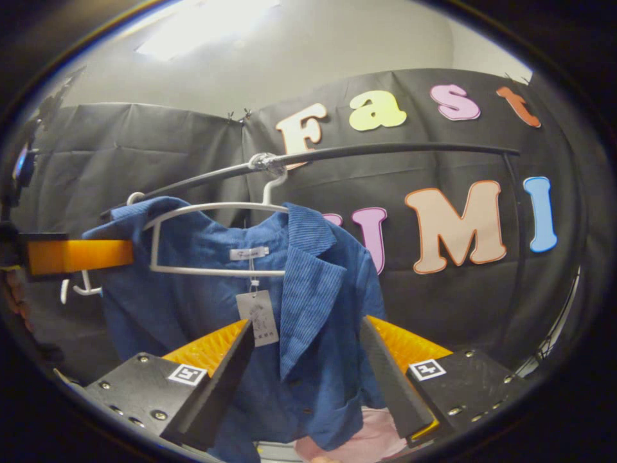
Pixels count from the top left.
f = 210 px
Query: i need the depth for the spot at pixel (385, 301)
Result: about 697 mm
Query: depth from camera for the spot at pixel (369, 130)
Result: about 734 mm
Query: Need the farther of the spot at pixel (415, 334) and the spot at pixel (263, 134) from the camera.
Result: the spot at pixel (263, 134)
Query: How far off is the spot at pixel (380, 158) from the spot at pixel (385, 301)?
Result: about 622 mm
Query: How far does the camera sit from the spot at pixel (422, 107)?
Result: about 611 mm
